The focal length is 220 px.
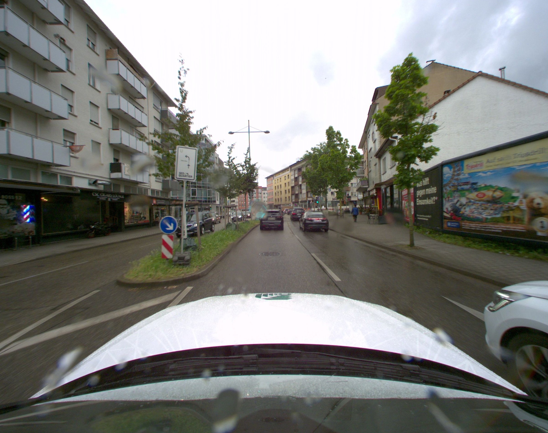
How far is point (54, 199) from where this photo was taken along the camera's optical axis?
1307 cm

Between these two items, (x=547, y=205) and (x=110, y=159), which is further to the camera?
(x=110, y=159)

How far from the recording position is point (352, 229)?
14.9 m

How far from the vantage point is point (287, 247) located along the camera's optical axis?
901 centimetres

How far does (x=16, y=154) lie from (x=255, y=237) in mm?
12054

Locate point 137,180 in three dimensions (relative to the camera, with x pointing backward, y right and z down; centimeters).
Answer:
(-1982, -1243, -320)

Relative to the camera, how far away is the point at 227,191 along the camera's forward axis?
13.2 meters

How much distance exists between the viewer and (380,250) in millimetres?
8255

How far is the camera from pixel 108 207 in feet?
77.6

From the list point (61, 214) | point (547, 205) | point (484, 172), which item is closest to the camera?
point (547, 205)

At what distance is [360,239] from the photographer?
11.0 metres

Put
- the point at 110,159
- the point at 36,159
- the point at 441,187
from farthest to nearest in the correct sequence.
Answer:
the point at 110,159
the point at 36,159
the point at 441,187

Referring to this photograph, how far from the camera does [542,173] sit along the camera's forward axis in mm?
5573

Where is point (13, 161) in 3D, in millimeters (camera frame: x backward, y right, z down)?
(-10908, -13233, -2733)

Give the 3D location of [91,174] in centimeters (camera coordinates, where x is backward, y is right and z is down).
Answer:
(-1586, -1339, -307)

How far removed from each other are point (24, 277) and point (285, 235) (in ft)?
33.7

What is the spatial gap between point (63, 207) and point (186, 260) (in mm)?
14126

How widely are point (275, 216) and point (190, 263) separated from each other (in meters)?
11.1

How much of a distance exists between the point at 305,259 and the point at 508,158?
254 inches

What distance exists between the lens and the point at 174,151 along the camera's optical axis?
6494 mm

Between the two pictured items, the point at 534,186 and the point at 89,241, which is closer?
the point at 534,186

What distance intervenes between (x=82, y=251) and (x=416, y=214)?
17470mm

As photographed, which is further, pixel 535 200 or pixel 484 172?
pixel 484 172
